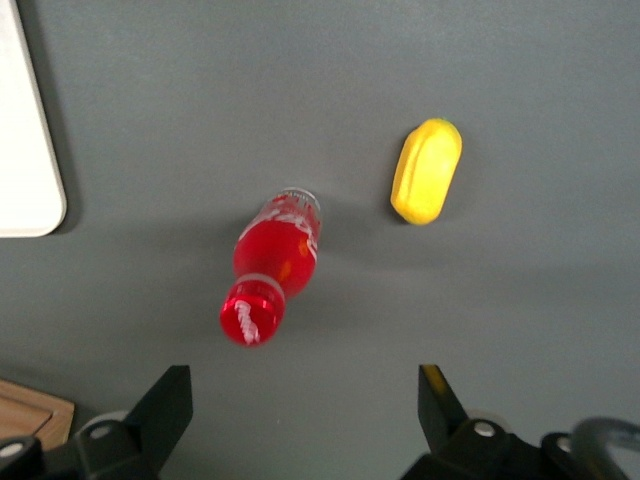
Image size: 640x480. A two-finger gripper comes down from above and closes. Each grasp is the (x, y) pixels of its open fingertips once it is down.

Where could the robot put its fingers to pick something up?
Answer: [[219, 261], [311, 297]]

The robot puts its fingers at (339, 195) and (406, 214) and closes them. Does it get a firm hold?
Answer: No

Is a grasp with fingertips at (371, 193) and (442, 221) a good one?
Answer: Yes

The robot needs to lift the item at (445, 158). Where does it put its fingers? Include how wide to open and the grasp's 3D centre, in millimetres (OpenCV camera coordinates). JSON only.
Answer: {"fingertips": [[386, 159], [454, 179]], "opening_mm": 58, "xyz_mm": [78, -58, 313]}

